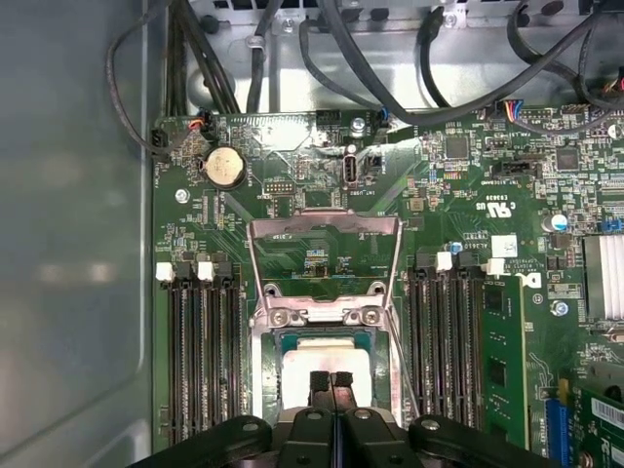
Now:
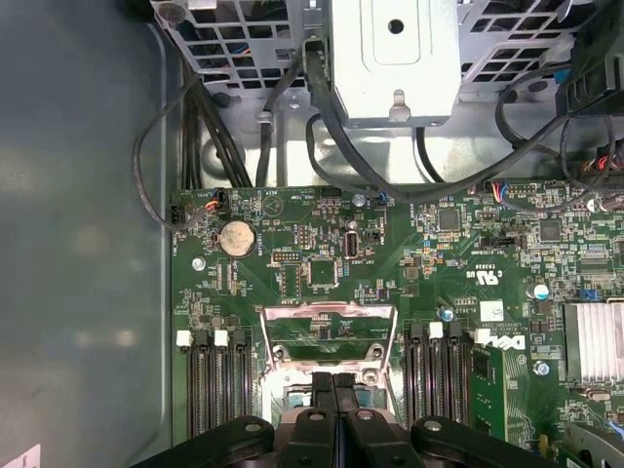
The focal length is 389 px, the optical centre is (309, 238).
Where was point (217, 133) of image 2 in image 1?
[205, 58]
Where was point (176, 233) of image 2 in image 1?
[159, 163]
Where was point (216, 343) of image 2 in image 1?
[200, 277]
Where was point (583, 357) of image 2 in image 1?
[607, 294]
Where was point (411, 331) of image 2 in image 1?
[417, 262]
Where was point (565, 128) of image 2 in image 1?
[585, 43]
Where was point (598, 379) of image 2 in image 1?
[622, 318]
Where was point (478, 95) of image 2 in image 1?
[486, 20]
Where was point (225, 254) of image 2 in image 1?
[212, 185]
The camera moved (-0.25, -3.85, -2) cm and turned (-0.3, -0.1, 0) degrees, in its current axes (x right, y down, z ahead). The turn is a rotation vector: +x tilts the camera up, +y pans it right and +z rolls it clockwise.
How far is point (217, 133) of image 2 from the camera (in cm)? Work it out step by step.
In image 1: (205, 58)
Lens distortion: small
With the camera's turn undone = (205, 58) rotated by (0.3, 0.1, 0) degrees = (205, 56)
Disparity in y = 56 - 133 = -77 px
Pixels from centre = 56 - 238 = -182 px
Depth = (focal length * move down - pixels from centre * move ahead) / disparity = (389 * (-3.85) - (-182) * (-2)) / (-77) = (-1497.65 - 364) / (-77) = -1861.65 / (-77) = 24.2 cm
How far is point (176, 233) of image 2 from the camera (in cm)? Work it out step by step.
In image 1: (159, 163)
Lens distortion: small
With the camera's turn undone = (159, 163) rotated by (0.3, 0.1, 0) degrees = (160, 161)
Disparity in y = 161 - 233 = -72 px
Pixels from centre = 161 - 238 = -77 px
Depth = (focal length * move down - pixels from centre * move ahead) / disparity = (389 * (-3.85) - (-77) * (-2)) / (-72) = (-1497.65 - 154) / (-72) = -1651.65 / (-72) = 22.9 cm
